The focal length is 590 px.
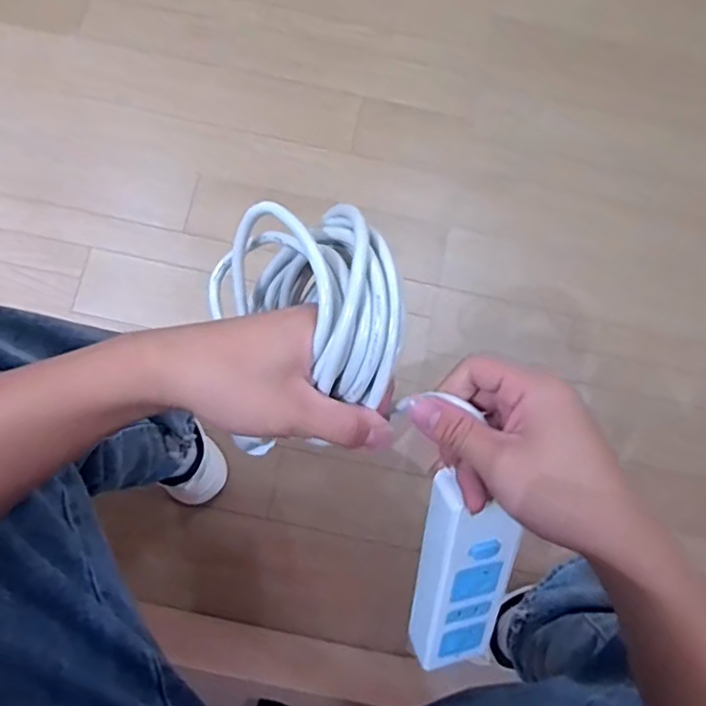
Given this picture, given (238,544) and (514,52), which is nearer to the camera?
(238,544)

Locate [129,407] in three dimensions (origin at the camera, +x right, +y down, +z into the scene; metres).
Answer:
(-0.113, 0.028, 0.299)

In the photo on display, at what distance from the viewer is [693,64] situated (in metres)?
1.06

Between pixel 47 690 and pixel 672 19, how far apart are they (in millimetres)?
1312

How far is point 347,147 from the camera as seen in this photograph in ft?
3.34

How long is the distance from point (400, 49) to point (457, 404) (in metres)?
0.97

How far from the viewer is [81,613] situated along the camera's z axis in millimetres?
388

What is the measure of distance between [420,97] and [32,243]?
71.8cm

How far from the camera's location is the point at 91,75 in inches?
39.39

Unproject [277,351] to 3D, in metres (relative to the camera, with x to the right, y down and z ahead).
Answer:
(-0.038, -0.001, 0.300)

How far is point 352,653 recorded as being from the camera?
83.6cm

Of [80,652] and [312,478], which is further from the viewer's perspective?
[312,478]

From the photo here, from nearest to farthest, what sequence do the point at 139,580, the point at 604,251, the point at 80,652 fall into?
the point at 80,652 < the point at 139,580 < the point at 604,251

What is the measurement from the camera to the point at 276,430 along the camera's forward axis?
302 mm

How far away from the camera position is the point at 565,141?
1116 millimetres

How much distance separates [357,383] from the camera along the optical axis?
31.7 cm

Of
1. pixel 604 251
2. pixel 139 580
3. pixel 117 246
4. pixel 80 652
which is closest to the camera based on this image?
pixel 80 652

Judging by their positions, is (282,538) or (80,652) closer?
(80,652)

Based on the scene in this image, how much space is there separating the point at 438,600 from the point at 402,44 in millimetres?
1014

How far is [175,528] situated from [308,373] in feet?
2.13

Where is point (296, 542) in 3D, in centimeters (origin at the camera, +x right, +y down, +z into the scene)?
(-8.3, 28.1, 87.2)

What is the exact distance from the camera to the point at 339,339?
30.7 cm

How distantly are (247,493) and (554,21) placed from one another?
0.99 m
